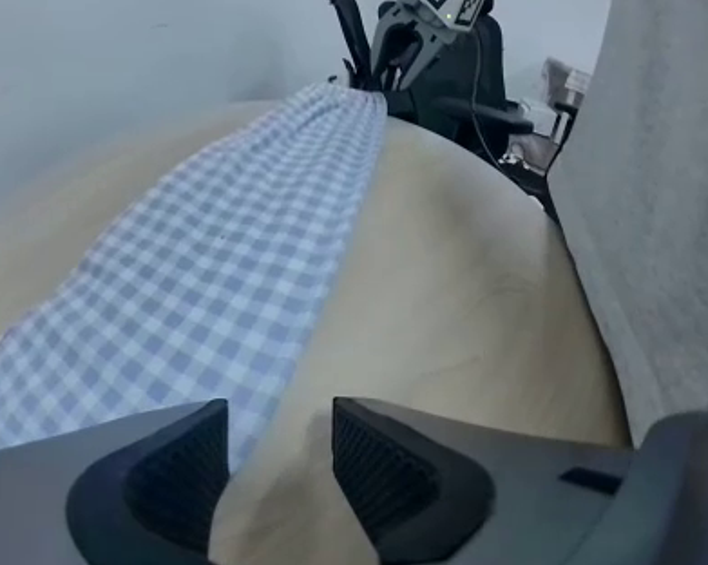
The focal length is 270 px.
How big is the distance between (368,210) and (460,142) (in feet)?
1.592

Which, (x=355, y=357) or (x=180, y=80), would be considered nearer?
(x=355, y=357)

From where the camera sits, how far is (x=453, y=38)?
1.007ft

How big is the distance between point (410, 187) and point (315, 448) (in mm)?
234

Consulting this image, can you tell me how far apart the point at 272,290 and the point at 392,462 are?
0.125 metres

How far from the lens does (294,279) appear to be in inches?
6.93

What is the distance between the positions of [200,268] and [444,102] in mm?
606

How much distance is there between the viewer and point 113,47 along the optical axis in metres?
0.506

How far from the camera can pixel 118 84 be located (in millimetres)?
588

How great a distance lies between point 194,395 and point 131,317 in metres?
0.076

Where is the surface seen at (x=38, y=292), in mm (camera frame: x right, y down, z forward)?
(-274, 14, 143)

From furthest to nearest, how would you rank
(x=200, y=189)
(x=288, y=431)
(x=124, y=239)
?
(x=200, y=189)
(x=124, y=239)
(x=288, y=431)

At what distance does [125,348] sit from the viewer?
0.127 m

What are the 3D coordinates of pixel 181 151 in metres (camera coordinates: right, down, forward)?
(-0.237, -0.190, 0.313)

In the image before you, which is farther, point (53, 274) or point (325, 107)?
point (325, 107)

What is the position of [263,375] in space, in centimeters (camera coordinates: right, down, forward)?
(-4.5, 4.9, 13.3)

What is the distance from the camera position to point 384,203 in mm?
242

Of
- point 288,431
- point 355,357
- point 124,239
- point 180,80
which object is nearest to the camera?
point 288,431

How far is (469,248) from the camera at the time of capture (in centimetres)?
21.3

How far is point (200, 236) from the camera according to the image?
0.194 m

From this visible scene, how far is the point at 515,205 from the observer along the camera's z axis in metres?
0.257

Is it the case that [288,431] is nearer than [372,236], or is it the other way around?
[288,431]

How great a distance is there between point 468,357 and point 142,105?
4.047ft
